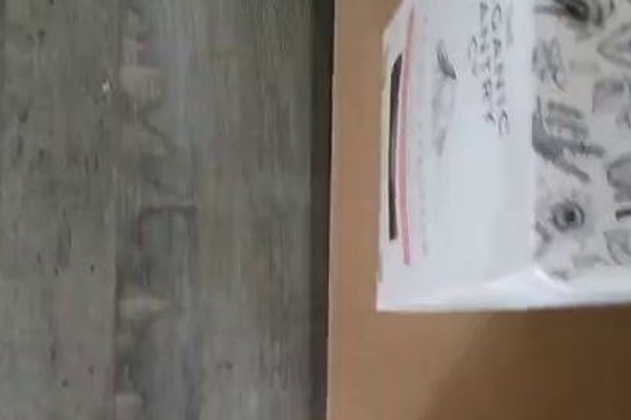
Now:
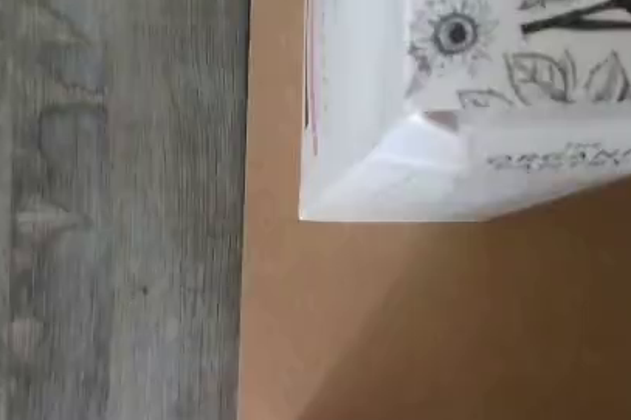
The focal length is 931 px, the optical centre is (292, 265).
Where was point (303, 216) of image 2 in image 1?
[380, 307]
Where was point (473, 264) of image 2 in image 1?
[523, 347]
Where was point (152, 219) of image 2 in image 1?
[235, 304]
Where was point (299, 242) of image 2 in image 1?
[376, 330]
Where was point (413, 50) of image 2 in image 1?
[537, 227]
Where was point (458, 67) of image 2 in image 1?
[571, 239]
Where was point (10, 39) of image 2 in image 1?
[114, 152]
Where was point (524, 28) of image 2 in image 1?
[617, 213]
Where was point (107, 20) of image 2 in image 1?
[196, 135]
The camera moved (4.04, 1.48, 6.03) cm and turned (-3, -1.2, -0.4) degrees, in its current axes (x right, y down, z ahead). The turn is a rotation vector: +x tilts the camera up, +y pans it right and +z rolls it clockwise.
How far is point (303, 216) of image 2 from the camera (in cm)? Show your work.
In image 1: (380, 307)
Lens distortion: small
Without the rotation = (380, 307) rotated by (3, 1.2, 0.4) degrees = (399, 259)
Parallax in x = 399 − 303 = 96 px
Pixels from centre = 399 − 292 = 107 px
Depth = (focal length × move right − pixels from centre × move ahead) / parallax = (931 × 4.04 − 107 × 6.03) / 96 = (3761.24 − 645.21) / 96 = 3116.03 / 96 = 32.5 cm
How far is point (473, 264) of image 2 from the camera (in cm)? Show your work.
In image 1: (523, 347)
Lens distortion: small
Without the rotation = (523, 347) rotated by (3, 1.2, 0.4) degrees = (543, 300)
Parallax in x = 543 − 473 = 70 px
Pixels from centre = 543 − 292 = 251 px
Depth = (focal length × move right − pixels from centre × move ahead) / parallax = (931 × 4.04 − 251 × 6.03) / 70 = (3761.24 − 1513.53) / 70 = 2247.71 / 70 = 32.1 cm
